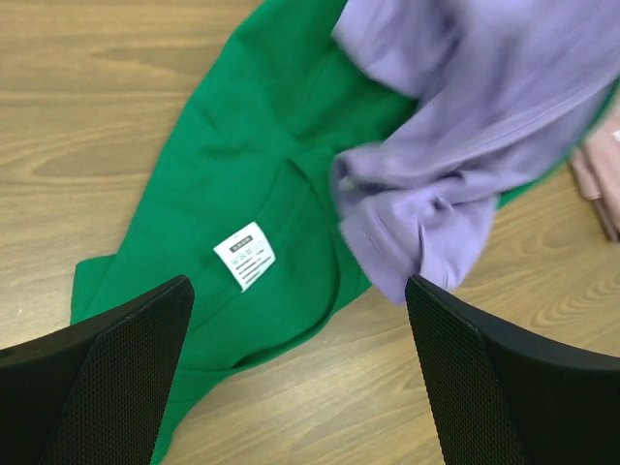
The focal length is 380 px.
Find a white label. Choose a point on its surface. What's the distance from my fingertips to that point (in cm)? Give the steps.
Where the fingertips would meet: at (297, 279), depth ≈ 14.9 cm
White label: at (246, 252), depth ≈ 23.3 cm
Forward = object depth - fingertip depth = 23.3 - 14.9 = 8.4 cm
Right of the fingertips ≈ -3.5 cm
Down from the fingertips ≈ -0.7 cm
Distance = √(forward² + right² + down²) = √(8.4² + (-3.5)² + (-0.7)²) = 9.1 cm
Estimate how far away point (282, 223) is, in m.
0.270
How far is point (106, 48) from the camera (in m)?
0.254
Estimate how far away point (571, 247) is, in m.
0.409
